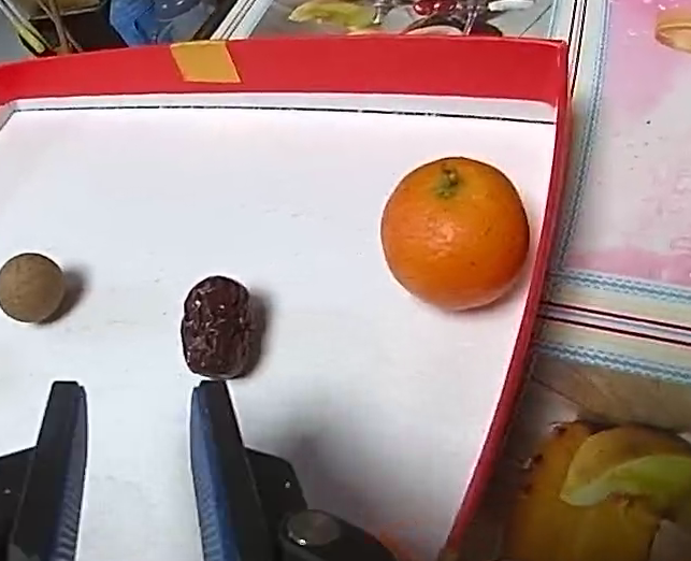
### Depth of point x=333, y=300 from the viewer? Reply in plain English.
It's roughly 17.0 centimetres from the lens.

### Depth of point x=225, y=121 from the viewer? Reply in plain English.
It's roughly 22.2 centimetres from the lens.

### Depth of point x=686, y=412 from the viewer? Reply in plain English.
It's roughly 13.0 centimetres from the lens.

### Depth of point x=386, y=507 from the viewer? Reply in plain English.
It's roughly 13.6 centimetres from the lens.

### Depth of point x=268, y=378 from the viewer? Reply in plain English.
It's roughly 16.1 centimetres from the lens.

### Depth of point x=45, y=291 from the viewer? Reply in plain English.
It's roughly 18.4 centimetres from the lens.

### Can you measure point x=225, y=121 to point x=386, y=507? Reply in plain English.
I'd say 14.4 centimetres.

